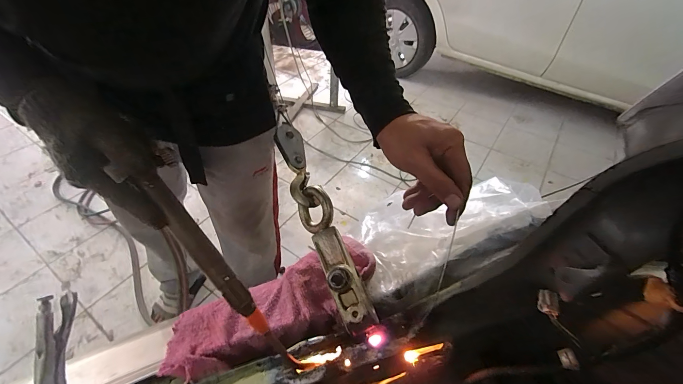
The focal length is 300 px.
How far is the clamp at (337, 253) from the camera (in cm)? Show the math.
Endpoints: (305, 189), (362, 329)
Physical size ≈ 19.7 cm
Size in pixels = √((362 - 305)² + (329 - 189)²) = 151 px
Distance from the camera = focal length · physical size / size in pixels = 300 · 19.7 / 151 = 39.1 cm
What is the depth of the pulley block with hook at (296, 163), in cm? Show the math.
Endpoints: (284, 121), (310, 207)
Physical size ≈ 13.7 cm
Size in pixels = √((310 - 284)² + (207 - 121)²) = 90 px
Distance from the camera = focal length · physical size / size in pixels = 300 · 13.7 / 90 = 45.7 cm
